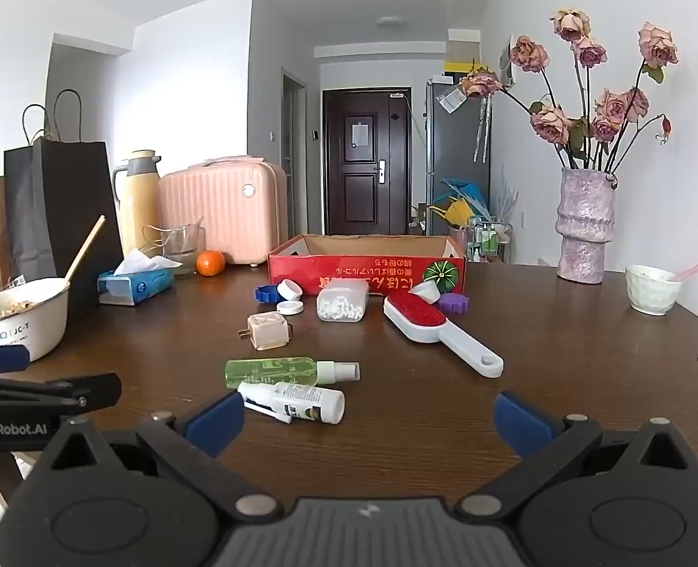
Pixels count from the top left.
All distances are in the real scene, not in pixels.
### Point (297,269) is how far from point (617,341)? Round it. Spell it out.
fifty-one centimetres

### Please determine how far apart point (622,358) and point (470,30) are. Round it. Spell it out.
four hundred seven centimetres

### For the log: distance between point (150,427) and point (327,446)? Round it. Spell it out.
twenty-three centimetres

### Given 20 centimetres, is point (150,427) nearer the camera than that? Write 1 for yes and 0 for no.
1

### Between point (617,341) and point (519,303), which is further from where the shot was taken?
point (519,303)

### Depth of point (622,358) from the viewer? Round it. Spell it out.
thirty-nine centimetres

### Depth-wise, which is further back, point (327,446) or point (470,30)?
point (470,30)

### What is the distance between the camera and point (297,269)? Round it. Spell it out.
sixty-four centimetres

